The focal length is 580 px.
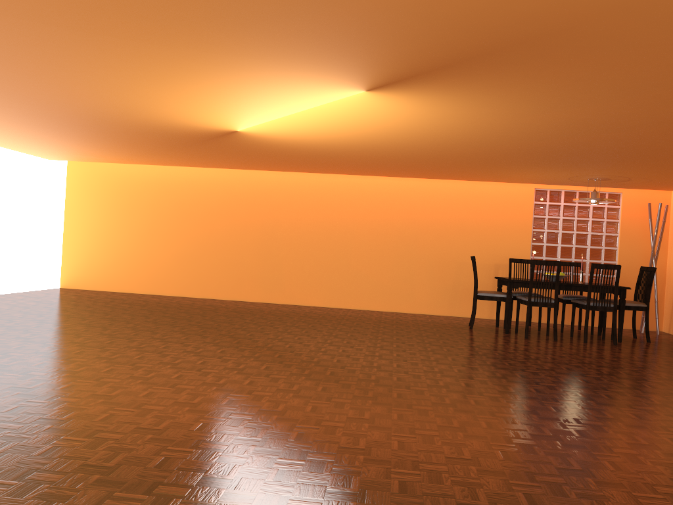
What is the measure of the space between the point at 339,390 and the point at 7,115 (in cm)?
366

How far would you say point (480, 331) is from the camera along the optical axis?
20.5ft

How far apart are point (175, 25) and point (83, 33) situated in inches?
20.2

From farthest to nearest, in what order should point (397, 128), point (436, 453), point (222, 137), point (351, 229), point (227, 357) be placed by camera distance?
point (351, 229), point (222, 137), point (397, 128), point (227, 357), point (436, 453)

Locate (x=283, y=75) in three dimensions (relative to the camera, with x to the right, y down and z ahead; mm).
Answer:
(-290, -967, 3192)

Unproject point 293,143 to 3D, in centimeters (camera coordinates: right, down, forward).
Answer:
(-39, -99, 526)

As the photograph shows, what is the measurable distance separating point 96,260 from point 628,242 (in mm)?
7033

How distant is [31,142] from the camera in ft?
20.4

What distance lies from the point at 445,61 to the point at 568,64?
1.85 ft

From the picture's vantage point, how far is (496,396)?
3333mm

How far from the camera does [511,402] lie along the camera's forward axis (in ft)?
10.6

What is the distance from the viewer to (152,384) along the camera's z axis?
312 cm

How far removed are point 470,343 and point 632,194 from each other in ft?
11.8

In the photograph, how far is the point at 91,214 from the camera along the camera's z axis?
806 centimetres

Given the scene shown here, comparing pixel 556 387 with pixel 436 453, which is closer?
pixel 436 453

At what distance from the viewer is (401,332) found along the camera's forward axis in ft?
18.9

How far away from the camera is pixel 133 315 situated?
5.75 metres

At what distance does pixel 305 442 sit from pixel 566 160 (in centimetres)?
398

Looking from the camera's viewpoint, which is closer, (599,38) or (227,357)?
(599,38)

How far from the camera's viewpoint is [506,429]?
2704 mm

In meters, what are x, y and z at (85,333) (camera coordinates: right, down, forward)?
(-1.97, 0.64, 4.57)

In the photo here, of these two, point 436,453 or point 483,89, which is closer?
point 436,453

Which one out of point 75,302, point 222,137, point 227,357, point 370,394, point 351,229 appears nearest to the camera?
point 370,394
